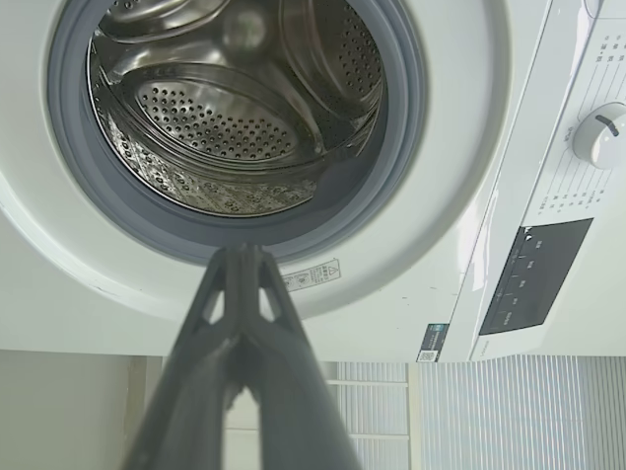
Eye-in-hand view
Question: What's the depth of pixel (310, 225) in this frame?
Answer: It's 52.6 centimetres away.

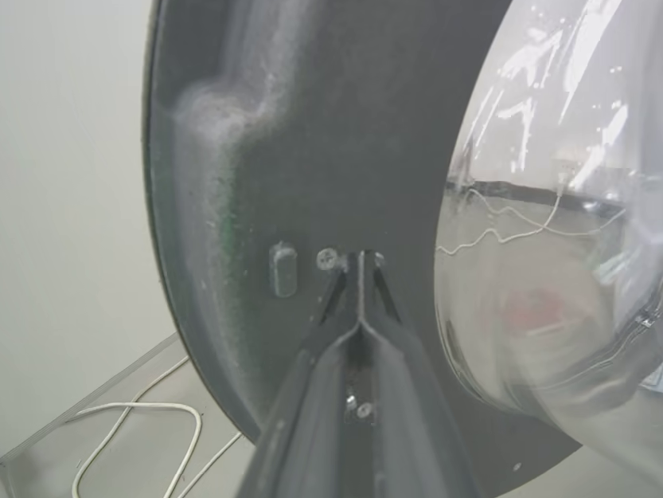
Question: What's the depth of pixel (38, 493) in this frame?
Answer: It's 82.3 centimetres away.

